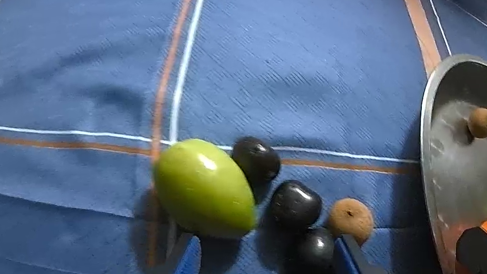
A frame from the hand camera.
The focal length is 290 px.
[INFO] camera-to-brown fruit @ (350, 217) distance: 14.4 centimetres
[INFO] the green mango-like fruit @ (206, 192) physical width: 3.8 centimetres
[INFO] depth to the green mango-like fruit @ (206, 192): 11.9 centimetres
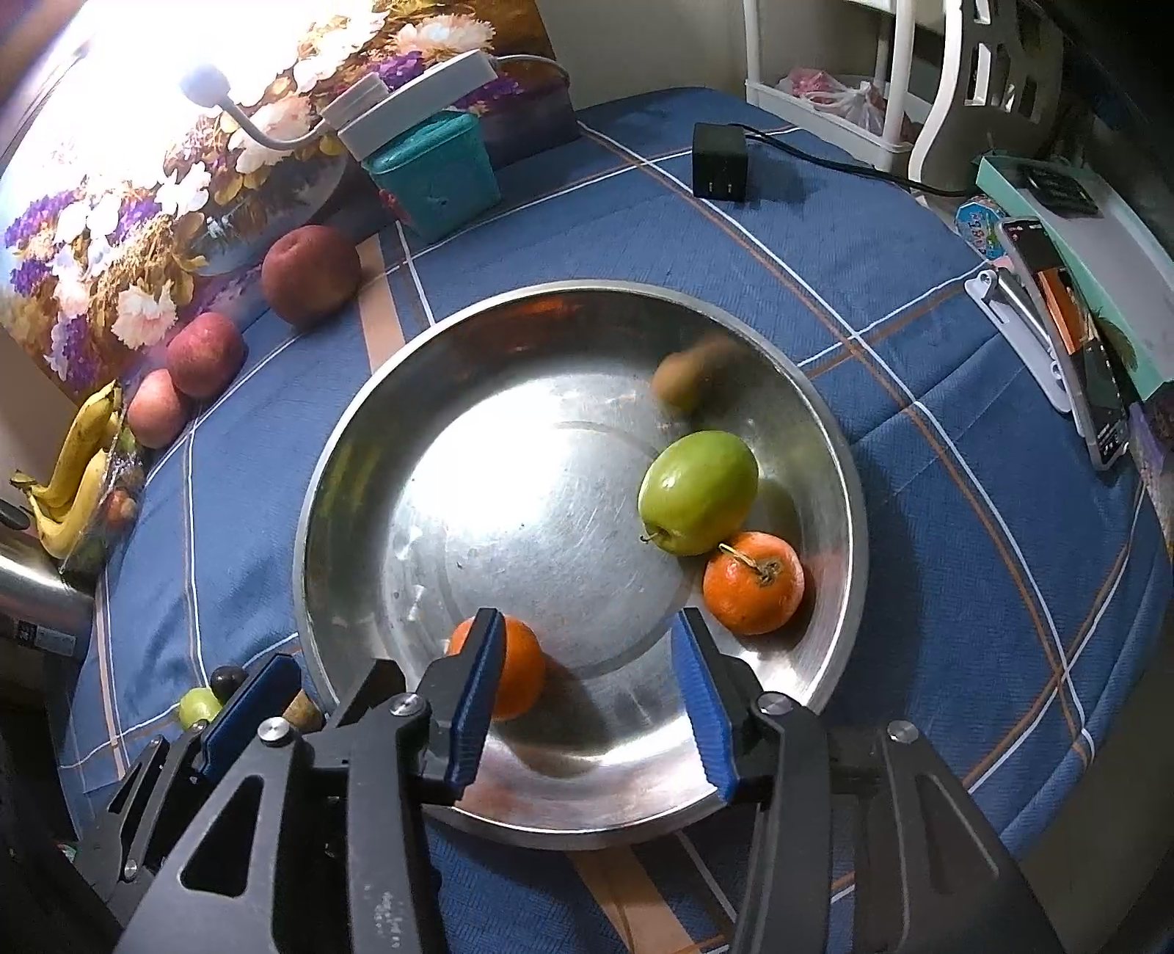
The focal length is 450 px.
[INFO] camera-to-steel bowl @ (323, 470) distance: 18.6 centimetres
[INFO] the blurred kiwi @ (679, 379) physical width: 2.3 centimetres
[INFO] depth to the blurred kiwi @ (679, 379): 19.4 centimetres
